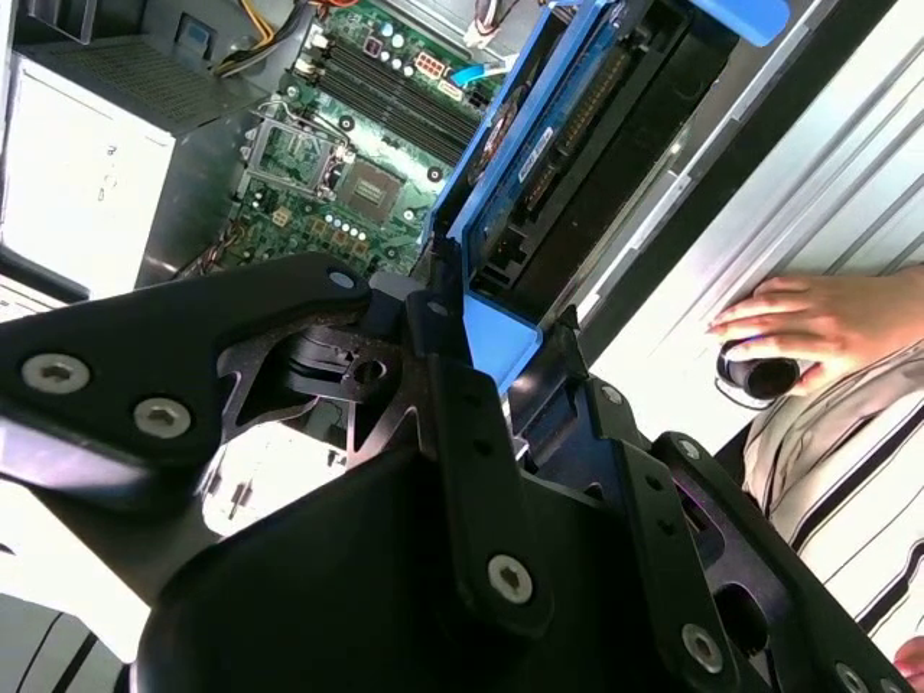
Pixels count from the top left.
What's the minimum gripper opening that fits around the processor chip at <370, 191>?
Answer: About 0.041 m
